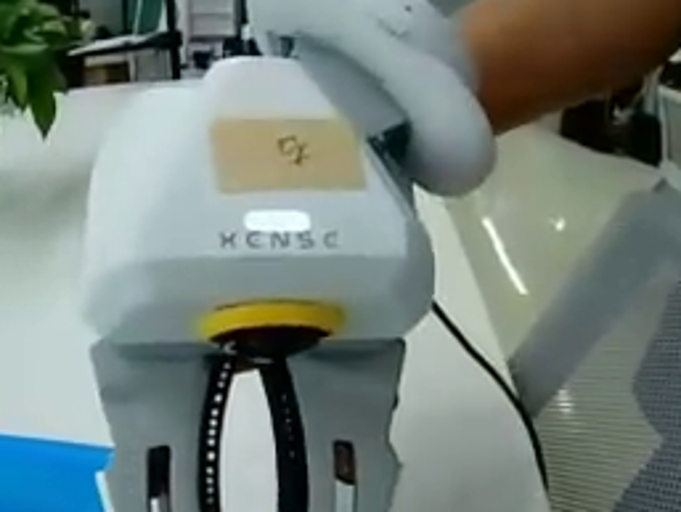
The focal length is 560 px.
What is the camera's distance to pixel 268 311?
0.299 feet

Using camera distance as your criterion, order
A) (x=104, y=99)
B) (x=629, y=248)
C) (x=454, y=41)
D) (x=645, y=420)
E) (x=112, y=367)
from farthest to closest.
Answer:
(x=104, y=99), (x=629, y=248), (x=645, y=420), (x=112, y=367), (x=454, y=41)

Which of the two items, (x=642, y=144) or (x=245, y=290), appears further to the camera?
(x=642, y=144)

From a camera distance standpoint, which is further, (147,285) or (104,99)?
(104,99)

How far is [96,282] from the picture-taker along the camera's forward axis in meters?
0.087

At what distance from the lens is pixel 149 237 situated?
3.26 inches

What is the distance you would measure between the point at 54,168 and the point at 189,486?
803 millimetres

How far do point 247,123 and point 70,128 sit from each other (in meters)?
1.158

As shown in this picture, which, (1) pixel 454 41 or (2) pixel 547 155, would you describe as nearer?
(1) pixel 454 41

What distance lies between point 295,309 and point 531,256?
8.639 ft

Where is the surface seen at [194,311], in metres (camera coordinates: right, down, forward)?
(-0.024, 0.009, 0.090)

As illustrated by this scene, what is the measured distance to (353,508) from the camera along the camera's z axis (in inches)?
5.53

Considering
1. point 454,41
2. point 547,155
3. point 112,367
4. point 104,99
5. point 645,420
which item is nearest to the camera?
point 454,41

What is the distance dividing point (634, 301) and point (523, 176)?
3638 millimetres

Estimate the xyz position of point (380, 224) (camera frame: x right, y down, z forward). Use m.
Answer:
(0.007, -0.005, 0.092)

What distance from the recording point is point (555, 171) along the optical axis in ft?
13.243

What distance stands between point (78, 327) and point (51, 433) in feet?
0.397

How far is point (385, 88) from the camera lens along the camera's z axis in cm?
10.2

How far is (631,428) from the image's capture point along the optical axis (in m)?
0.295

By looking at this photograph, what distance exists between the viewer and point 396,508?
0.878ft

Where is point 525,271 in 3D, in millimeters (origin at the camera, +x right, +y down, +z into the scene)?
(822, 42, 2398)

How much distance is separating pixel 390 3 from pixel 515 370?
35.1 cm

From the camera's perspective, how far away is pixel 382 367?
0.497ft
